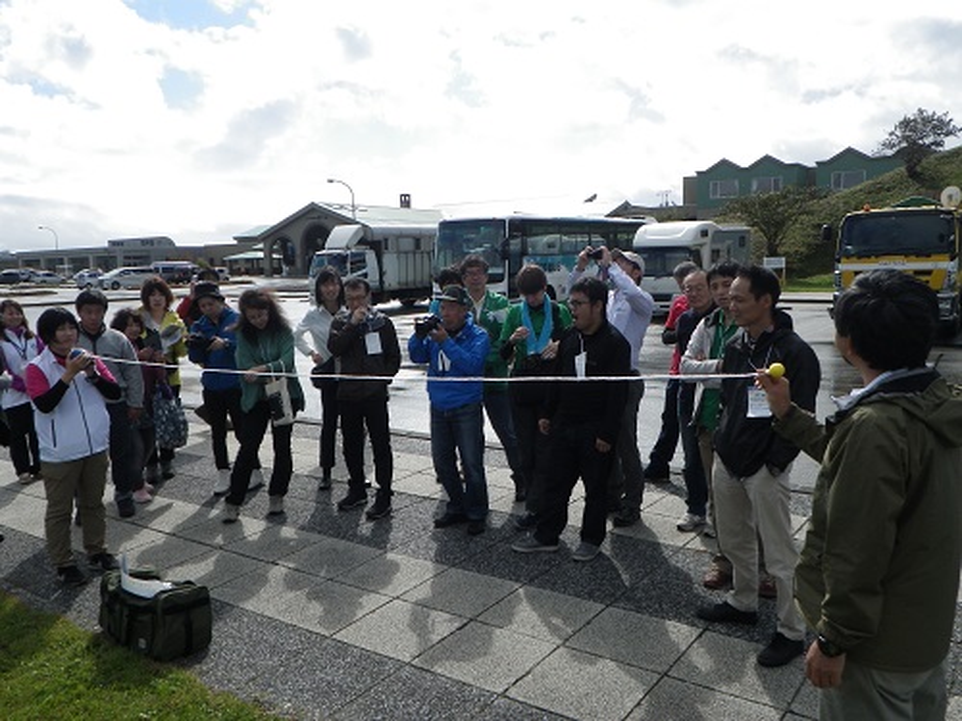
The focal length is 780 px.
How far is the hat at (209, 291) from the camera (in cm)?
612.0
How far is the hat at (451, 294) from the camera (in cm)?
520.0
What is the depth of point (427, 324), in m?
5.075
